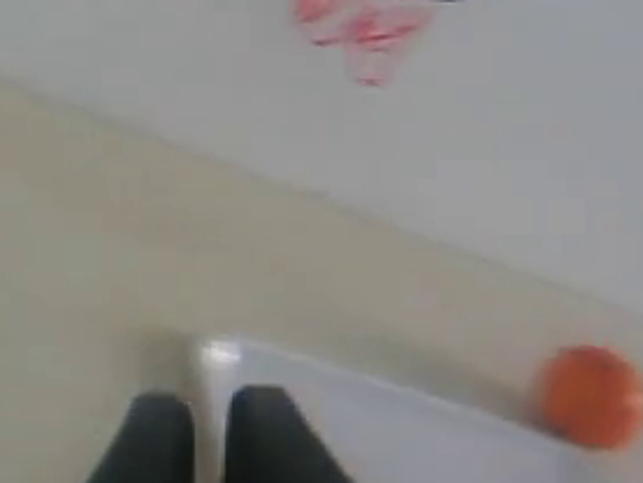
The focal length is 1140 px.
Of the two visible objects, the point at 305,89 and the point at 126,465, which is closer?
the point at 126,465

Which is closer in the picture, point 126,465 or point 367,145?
point 126,465

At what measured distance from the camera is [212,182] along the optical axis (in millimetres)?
725

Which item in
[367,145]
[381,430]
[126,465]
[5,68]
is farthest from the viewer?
[367,145]

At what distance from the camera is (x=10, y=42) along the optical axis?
25.90 inches

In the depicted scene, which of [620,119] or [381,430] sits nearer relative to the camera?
[381,430]

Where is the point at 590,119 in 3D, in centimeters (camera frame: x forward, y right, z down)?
(77.7, 17.6, -8.1)

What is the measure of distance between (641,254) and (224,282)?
0.365 meters

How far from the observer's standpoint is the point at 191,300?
60.4cm

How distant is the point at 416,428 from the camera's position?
0.616 m

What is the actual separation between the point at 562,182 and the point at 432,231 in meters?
0.093

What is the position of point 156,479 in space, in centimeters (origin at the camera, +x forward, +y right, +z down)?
(9.4, -1.4, 2.0)

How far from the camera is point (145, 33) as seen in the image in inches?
26.45

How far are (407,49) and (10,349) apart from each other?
0.335 metres

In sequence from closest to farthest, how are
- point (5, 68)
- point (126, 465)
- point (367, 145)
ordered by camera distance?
point (126, 465), point (5, 68), point (367, 145)

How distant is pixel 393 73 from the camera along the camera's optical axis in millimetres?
724

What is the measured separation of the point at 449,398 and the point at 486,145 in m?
0.191

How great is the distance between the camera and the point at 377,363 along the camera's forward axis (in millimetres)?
653

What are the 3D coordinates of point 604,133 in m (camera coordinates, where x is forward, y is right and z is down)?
(0.786, 0.187, -0.072)

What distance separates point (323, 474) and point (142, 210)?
1.851 feet

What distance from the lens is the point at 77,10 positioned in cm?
65.4

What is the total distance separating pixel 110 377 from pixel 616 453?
0.340 metres

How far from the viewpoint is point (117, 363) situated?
0.528m
